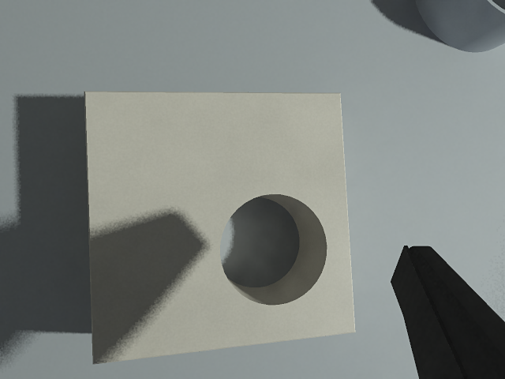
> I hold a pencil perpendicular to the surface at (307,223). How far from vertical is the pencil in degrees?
90 degrees
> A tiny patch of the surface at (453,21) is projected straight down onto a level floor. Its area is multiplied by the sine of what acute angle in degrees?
1 degree
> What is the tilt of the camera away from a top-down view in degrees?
12 degrees
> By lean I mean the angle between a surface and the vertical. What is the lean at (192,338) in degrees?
90 degrees
